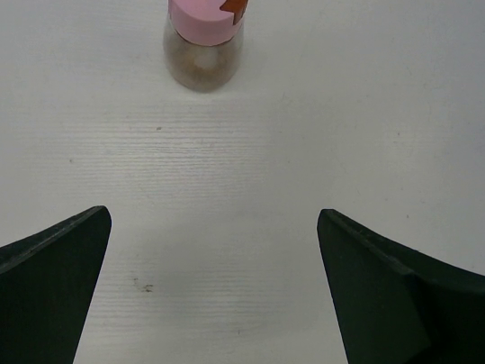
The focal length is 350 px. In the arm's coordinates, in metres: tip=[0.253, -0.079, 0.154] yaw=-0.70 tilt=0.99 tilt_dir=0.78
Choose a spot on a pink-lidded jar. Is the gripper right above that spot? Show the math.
Pink-lidded jar: at (205, 15)
Going straight down, the gripper lands at: (196, 212)
Gap right in the picture: about -0.002 m
Gap up in the picture: about 0.108 m
Picture right, in the arm's axes = (cos(yaw), sin(yaw)) = (cos(-0.70), sin(-0.70)) = (0.765, -0.644)
Picture up, in the arm's axes = (-sin(yaw), cos(yaw)) = (0.644, 0.765)
Move = gap right * picture right + gap up * picture up = -0.002 * (0.765, -0.644) + 0.108 * (0.644, 0.765) = (0.068, 0.084) m
New position = tip + move = (0.253, -0.079) + (0.068, 0.084) = (0.321, 0.005) m
Length of the move = sqrt(0.068^2 + 0.084^2) = 0.108 m
Lined up (within 0.02 m)? 0.108 >= 0.02, so no
